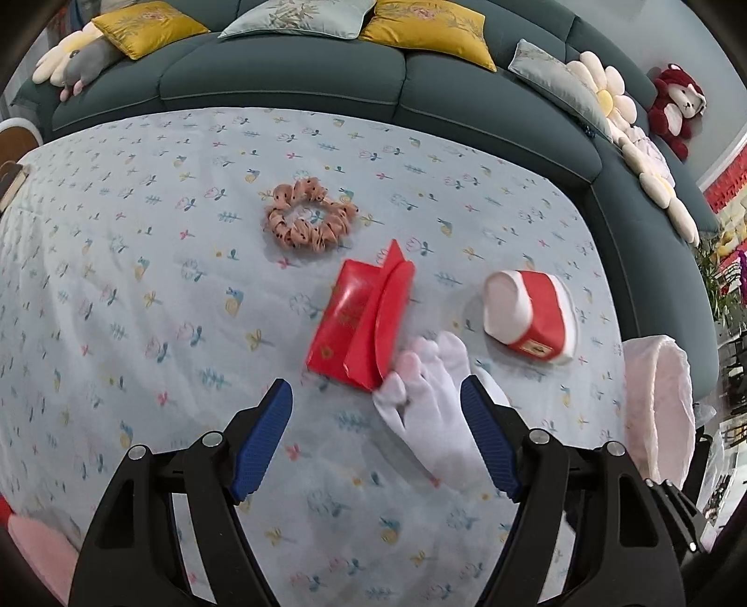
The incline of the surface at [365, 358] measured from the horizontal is 35°.
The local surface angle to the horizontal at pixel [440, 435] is 21°.
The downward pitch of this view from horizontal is 63°.
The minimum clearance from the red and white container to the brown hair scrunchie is 11.4 centimeters.
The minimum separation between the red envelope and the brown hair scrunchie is 2.5 centimeters.
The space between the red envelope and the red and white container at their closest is 6.3 centimeters.
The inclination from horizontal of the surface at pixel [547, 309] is 9°.
